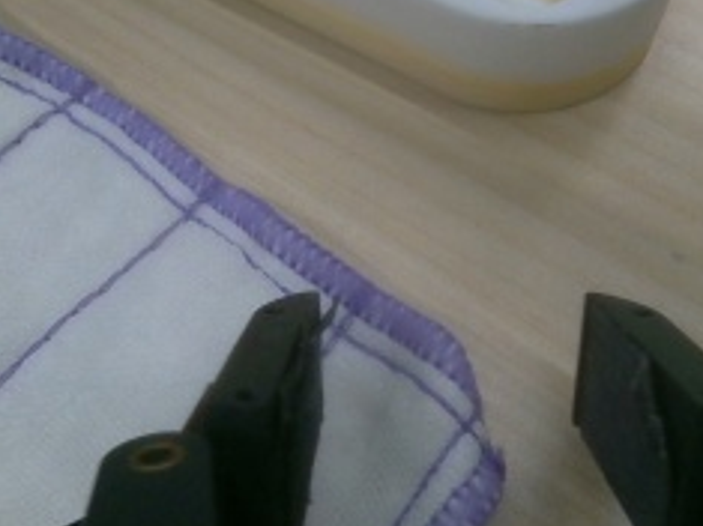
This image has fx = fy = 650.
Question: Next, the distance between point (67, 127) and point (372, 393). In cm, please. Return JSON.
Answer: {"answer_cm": 9.5}

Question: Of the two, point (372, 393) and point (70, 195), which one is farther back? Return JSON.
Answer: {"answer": "point (70, 195)"}

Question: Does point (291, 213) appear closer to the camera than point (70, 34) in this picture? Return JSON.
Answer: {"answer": true}

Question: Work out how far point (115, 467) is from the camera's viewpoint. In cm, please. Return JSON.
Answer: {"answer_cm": 6.4}

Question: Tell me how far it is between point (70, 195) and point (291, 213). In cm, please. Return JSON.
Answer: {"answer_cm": 4.9}

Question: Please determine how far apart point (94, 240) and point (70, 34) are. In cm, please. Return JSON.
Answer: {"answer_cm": 6.3}

